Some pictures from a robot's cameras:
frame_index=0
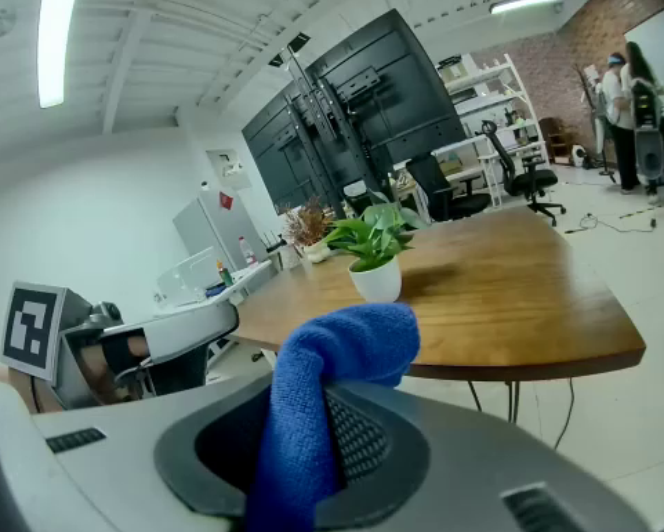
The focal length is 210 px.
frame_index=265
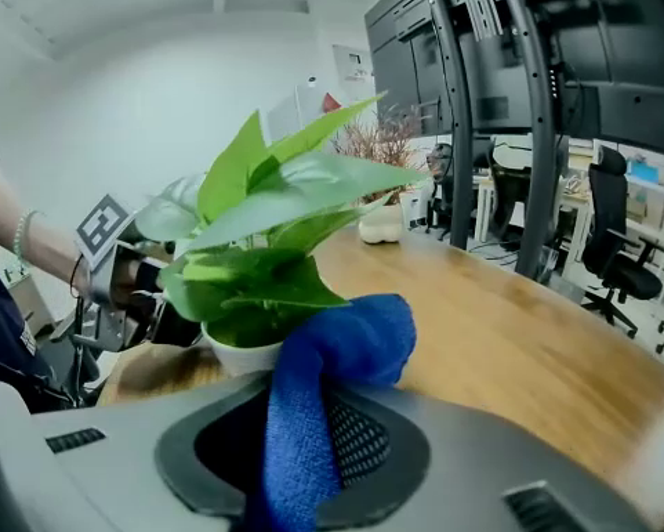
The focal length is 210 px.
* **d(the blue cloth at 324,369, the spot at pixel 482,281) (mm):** 306
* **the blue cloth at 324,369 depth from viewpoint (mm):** 99
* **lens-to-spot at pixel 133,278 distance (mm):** 141
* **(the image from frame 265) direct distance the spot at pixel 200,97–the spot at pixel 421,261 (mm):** 2149
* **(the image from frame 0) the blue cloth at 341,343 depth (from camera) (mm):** 102
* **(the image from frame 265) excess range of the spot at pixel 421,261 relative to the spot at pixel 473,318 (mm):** 142
